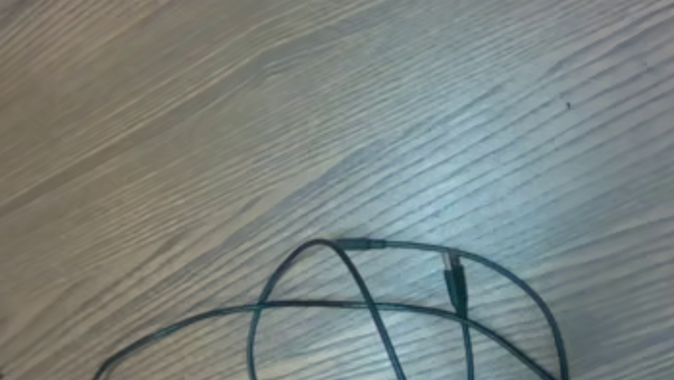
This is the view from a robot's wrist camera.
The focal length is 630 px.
**How far off is point column 459, row 76 from whoever took this picture? Measure in cm.**
45.3cm

**Less than 33cm from the camera: is that where point column 247, row 303 is?**
no

**What distance is point column 434, row 87 from the camera at? Measure in cm.**
45.7cm

**distance camera point column 588, row 265
Measure in cm.**
41.7cm

